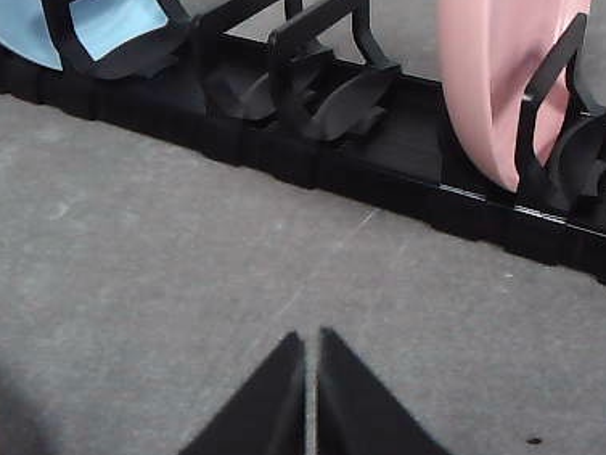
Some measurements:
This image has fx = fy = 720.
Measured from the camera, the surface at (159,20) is 19.5 inches away.
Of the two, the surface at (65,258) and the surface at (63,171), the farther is the surface at (63,171).
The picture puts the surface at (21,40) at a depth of 16.6 inches.
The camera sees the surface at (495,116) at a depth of 13.9 inches.
